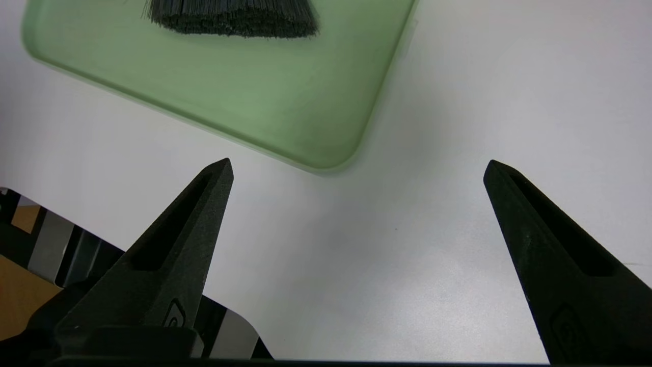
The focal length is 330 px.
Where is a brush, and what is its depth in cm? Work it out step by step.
Location: (247, 18)
Opposite edges: (150, 19), (315, 19)
Span in the image = 315 - 150 = 165 px
True span ≈ 14.1 cm
Depth = focal length · true span / span in the image = 330 · 14.1 / 165 = 28.2 cm
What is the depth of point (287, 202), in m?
0.283
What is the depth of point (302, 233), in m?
0.280
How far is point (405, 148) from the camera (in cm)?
26.2
